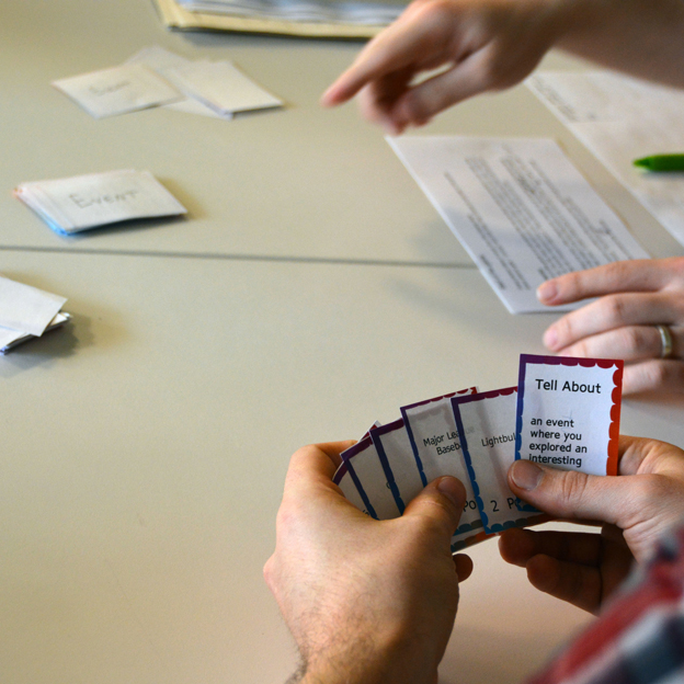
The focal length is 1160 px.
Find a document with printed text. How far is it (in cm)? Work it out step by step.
Pixel: (517, 211)
Edge pixels: (390, 138), (649, 257)
Size in pixels = √((649 - 390)² + (257 - 138)²) = 285 px
Real size ≈ 20.0 cm
Depth = focal length × real size / size in pixels = 1160 × 20.0 / 285 = 81.4 cm
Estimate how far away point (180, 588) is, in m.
0.55
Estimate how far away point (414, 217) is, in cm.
79.4
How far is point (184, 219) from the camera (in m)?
0.76
